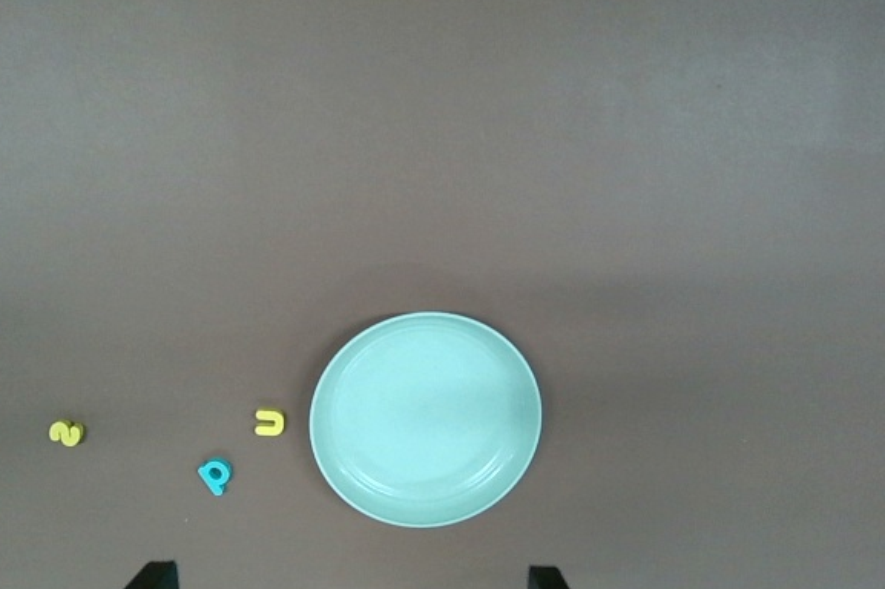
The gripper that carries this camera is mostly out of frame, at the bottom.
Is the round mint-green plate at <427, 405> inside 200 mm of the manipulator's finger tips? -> No
